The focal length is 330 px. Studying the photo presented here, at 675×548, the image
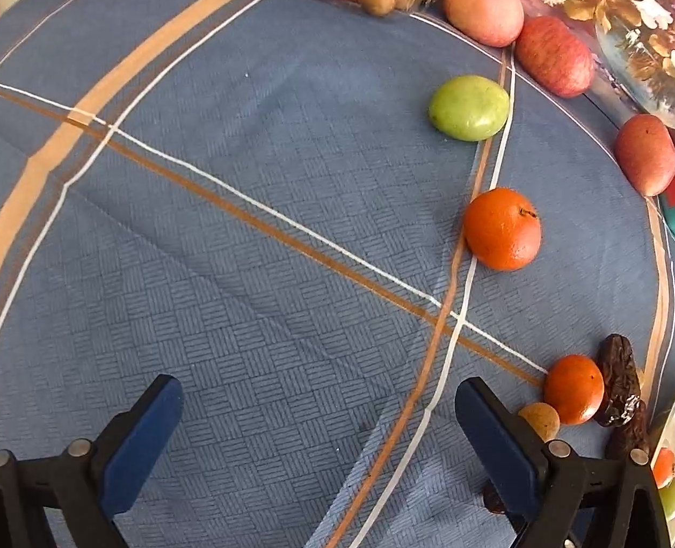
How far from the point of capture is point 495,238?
134 millimetres

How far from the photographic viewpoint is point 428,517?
4.63 inches

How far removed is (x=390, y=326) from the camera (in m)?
0.137

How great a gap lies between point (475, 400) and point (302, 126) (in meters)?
0.144

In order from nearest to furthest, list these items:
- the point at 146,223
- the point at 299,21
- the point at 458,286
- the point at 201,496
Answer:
the point at 201,496 → the point at 146,223 → the point at 458,286 → the point at 299,21

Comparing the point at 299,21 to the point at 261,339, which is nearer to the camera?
the point at 261,339

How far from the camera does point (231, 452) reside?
4.36 inches

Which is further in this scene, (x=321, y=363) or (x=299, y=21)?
(x=299, y=21)

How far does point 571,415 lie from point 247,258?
173 mm

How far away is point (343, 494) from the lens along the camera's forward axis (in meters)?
0.115

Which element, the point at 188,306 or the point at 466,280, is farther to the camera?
the point at 466,280

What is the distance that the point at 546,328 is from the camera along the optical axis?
154 millimetres

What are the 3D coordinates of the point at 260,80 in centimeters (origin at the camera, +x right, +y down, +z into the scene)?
(-4.1, -10.9, 15.9)

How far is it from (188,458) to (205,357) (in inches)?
1.70

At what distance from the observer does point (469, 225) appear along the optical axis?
144mm

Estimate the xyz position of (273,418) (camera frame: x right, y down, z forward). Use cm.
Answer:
(-2.5, 5.6, 11.8)

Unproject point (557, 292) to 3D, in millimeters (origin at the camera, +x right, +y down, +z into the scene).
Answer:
(129, 10, 161)

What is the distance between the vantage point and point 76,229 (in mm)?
119

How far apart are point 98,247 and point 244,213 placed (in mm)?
70

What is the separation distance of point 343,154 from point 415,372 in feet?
0.352

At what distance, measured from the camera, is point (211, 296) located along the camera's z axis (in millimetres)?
126

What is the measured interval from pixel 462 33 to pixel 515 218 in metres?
0.206

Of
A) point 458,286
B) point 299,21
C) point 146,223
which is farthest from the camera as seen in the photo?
point 299,21
